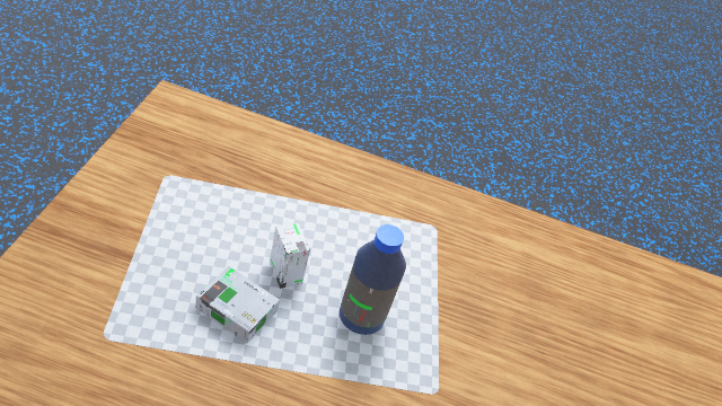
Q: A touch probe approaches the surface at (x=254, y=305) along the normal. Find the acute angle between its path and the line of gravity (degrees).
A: 0
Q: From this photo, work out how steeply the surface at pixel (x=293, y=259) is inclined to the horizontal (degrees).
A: 90
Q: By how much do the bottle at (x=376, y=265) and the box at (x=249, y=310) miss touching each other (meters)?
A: 0.074
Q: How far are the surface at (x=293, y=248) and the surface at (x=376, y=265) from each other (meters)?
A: 0.111
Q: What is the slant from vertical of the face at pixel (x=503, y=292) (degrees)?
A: 90
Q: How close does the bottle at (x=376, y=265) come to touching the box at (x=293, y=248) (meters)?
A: 0.054
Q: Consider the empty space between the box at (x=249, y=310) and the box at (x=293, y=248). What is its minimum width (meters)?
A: 0.028
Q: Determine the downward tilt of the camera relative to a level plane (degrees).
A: 45
